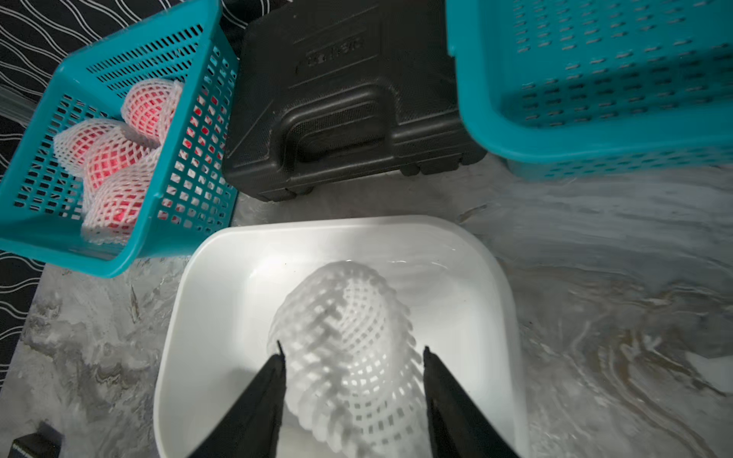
> Is the teal basket at <176, 45> located on the left relative to the gripper in this image? (yes/no)
yes
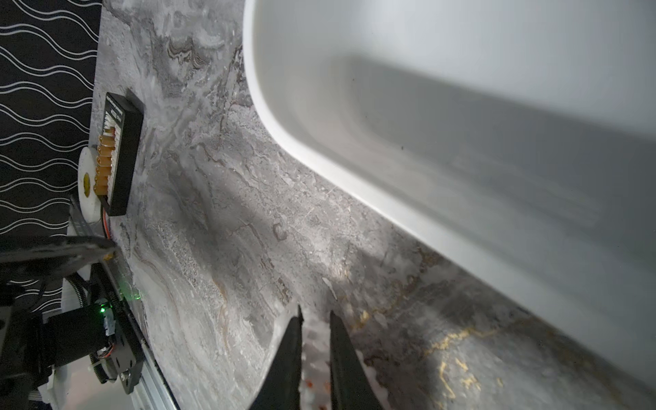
> Is the white tub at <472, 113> located on the left relative to the gripper in this image? (yes/no)
no
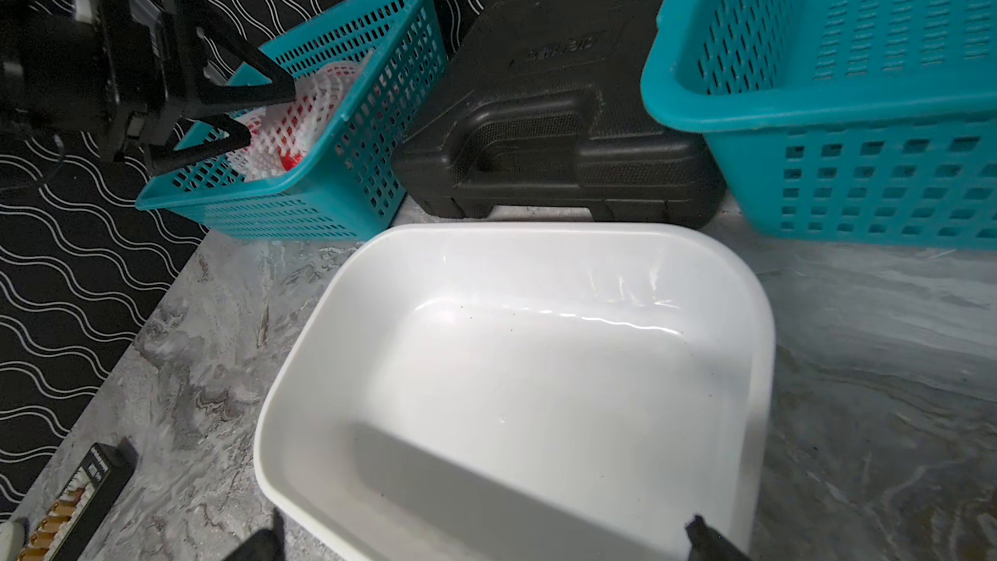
> Is the teal basket at <883, 92> located on the left relative to the gripper in this image? (yes/no)
no
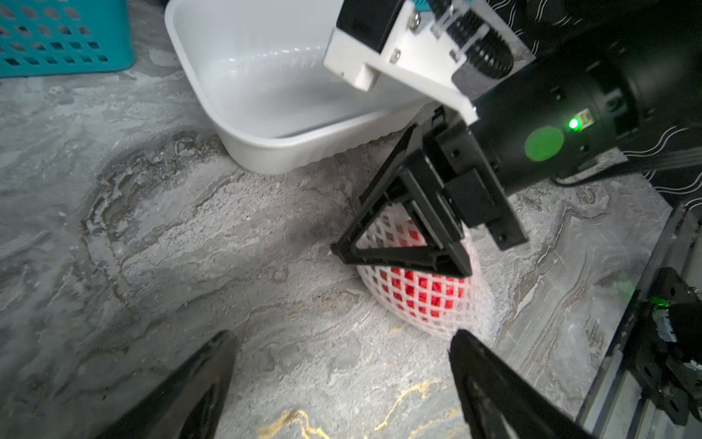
> Is the teal basket at <59, 37> located on the left relative to the gripper in this image? (yes/no)
yes
